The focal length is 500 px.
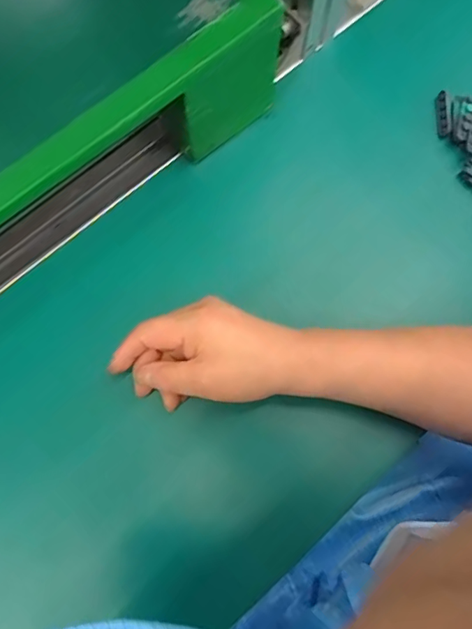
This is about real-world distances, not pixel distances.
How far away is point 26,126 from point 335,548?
49.5 cm

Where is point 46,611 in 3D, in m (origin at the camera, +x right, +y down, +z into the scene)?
(-0.330, 0.518, 0.863)

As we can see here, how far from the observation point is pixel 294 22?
1.354 feet

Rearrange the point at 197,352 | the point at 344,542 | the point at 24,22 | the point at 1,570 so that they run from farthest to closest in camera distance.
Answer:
1. the point at 1,570
2. the point at 24,22
3. the point at 344,542
4. the point at 197,352

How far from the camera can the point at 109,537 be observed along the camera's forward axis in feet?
3.07

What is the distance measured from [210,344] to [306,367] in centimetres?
6.5

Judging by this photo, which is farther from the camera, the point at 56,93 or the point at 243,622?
the point at 56,93

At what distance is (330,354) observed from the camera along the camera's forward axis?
1.060 feet

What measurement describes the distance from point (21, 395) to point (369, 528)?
67.8cm

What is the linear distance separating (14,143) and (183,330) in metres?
0.33

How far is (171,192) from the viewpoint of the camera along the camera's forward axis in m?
0.52

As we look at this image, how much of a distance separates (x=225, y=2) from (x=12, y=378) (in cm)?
72.0

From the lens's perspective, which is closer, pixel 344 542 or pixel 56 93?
pixel 344 542

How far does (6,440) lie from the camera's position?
33.58 inches

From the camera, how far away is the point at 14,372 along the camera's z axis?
0.86 meters

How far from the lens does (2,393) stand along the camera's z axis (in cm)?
84.8

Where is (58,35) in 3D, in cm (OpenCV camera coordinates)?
(-17.7, -27.7, 49.3)

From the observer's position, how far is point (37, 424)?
886mm

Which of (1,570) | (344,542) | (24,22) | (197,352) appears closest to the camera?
(197,352)

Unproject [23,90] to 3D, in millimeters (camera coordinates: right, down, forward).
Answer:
(-214, -226, 498)

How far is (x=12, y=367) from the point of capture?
85.1 centimetres

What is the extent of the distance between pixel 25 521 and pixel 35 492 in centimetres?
5.2

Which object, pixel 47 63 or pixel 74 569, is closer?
pixel 47 63
